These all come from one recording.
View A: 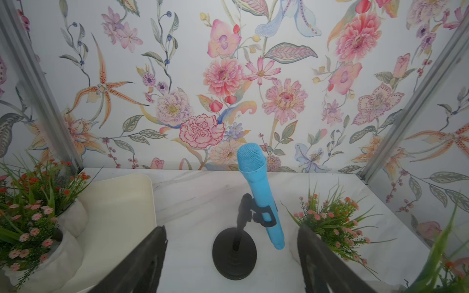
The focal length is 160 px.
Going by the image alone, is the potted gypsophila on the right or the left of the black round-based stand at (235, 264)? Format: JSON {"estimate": "left"}
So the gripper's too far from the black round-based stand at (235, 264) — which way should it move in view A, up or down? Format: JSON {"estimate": "down"}
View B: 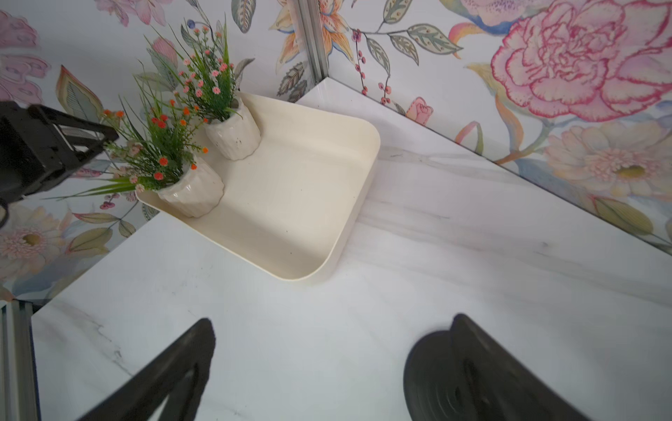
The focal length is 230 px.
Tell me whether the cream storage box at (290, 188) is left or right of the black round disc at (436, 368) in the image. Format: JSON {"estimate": "left"}
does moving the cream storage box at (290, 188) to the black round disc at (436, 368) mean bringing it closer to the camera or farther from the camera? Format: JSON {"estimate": "closer"}
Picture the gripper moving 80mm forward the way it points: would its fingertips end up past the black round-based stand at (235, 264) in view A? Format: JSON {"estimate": false}
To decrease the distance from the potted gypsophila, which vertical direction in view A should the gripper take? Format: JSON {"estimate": "down"}
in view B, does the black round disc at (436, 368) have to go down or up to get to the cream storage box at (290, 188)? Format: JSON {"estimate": "up"}
